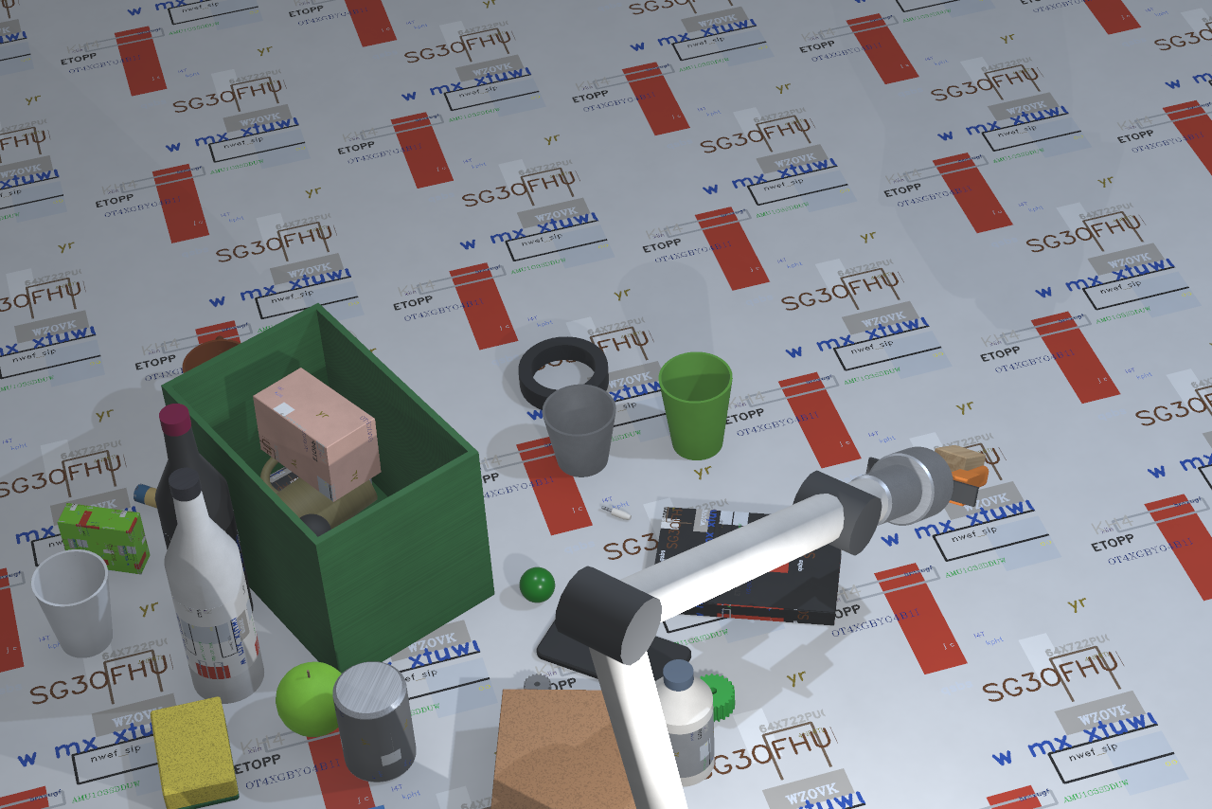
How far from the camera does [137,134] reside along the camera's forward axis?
3.466 m

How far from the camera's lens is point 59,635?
2.801 metres

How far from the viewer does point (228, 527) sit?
9.014 feet

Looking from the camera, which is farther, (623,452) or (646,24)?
(646,24)

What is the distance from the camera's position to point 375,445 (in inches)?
109.78

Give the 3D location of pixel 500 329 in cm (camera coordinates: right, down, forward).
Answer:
(-12.6, -9.0, 316.5)

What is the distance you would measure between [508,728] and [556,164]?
96.6cm

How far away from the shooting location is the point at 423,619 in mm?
2807

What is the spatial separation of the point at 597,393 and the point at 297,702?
524 millimetres

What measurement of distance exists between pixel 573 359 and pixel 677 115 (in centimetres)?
47.6

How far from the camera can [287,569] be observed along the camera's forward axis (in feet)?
9.000

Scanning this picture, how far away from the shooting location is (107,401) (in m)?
3.108

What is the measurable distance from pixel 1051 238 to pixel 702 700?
92.1cm

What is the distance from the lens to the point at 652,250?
3.254 meters

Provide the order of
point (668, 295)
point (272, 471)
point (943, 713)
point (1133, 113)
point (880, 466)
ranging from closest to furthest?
point (880, 466), point (943, 713), point (272, 471), point (668, 295), point (1133, 113)

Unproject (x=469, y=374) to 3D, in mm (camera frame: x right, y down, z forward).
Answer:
(-161, -35, 3111)

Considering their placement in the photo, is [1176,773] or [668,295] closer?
[1176,773]
